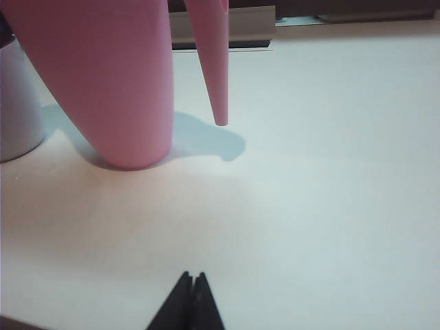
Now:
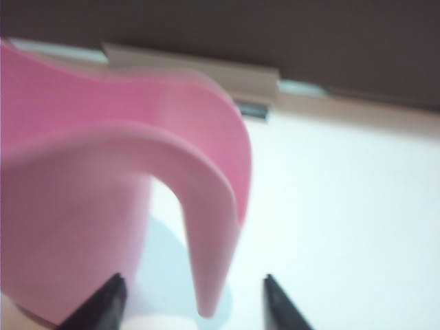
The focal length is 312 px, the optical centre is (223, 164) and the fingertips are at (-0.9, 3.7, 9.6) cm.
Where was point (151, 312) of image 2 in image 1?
[185, 155]
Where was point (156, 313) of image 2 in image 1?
[189, 155]
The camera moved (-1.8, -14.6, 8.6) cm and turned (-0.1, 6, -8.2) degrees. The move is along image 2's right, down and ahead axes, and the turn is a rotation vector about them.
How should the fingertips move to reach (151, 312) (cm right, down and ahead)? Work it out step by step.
In image 1: (185, 155)
Lens distortion: small
With the camera's turn undone = (185, 155) rotated by (0.1, -6, 8.2) degrees = (153, 146)
Shift in y = 146 − 312 = -166 px
Pixels from centre = 146 − 164 = -18 px
Depth = (focal length × move down − pixels from centre × move ahead) / shift = (312 × (-14.6) − (-18) × 8.6) / (-166) = (-4555.2 − (-154.8)) / (-166) = -4400.4 / (-166) = 26.5 cm
Right of the camera = (x − centre x) × depth / focal length = (151 − 223) × 26.5 / 312 = -6.1 cm
Down from the camera = (y − centre y) × depth / focal length = (312 − 164) × 26.5 / 312 = 12.6 cm
Offset = (right, down, depth) − fingertips = (-6.1, 12.6, 26.5) − (-0.9, 3.7, 9.6) = (-5.2, 8.9, 16.9) cm
Between the fingers? no
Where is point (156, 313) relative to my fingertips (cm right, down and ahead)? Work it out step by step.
In image 1: (189, 155)
Lens distortion: small
With the camera's turn undone = (189, 155) rotated by (0.1, -6, 8.2) degrees = (157, 147)
Shift in y = 147 − 313 = -166 px
Pixels from centre = 147 − 164 = -17 px
Depth = (focal length × move down − pixels from centre × move ahead) / shift = (312 × (-14.6) − (-17) × 8.6) / (-166) = (-4555.2 − (-146.2)) / (-166) = -4409 / (-166) = 26.6 cm
Right of the camera = (x − centre x) × depth / focal length = (156 − 223) × 26.6 / 312 = -5.7 cm
Down from the camera = (y − centre y) × depth / focal length = (313 − 164) × 26.6 / 312 = 12.7 cm
Offset = (right, down, depth) − fingertips = (-5.7, 12.7, 26.6) − (-0.9, 3.7, 9.6) = (-4.8, 9.0, 17.0) cm
Between the fingers? no
